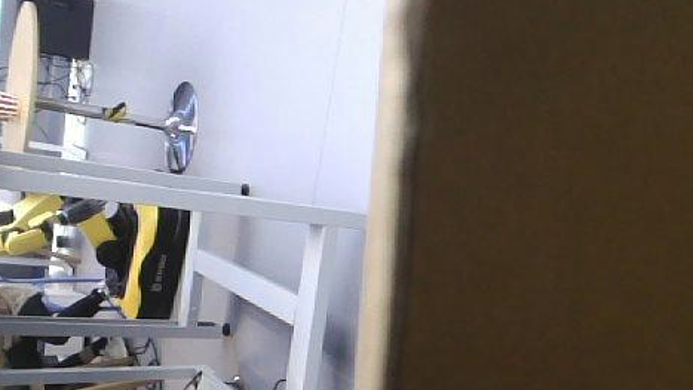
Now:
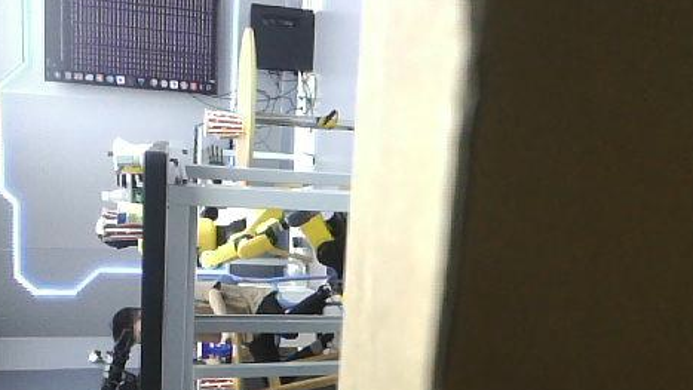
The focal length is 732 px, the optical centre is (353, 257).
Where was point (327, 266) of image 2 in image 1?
[106, 267]
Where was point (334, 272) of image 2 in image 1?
[114, 274]
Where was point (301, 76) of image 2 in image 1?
[76, 63]
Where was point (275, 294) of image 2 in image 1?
[40, 296]
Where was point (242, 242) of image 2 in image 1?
[11, 236]
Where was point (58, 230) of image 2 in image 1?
out of view
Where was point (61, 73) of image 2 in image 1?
out of view
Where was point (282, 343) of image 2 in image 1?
[47, 349]
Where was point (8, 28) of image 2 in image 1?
out of view
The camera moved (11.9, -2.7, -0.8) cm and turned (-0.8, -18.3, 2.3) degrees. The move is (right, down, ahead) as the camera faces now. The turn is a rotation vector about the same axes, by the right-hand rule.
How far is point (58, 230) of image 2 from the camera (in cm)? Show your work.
Match in image 1: out of view, so can't triangulate
Estimated depth ≈ 574.7 cm
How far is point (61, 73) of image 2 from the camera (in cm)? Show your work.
Match in image 1: out of view, so can't triangulate
Estimated depth ≈ 549.9 cm
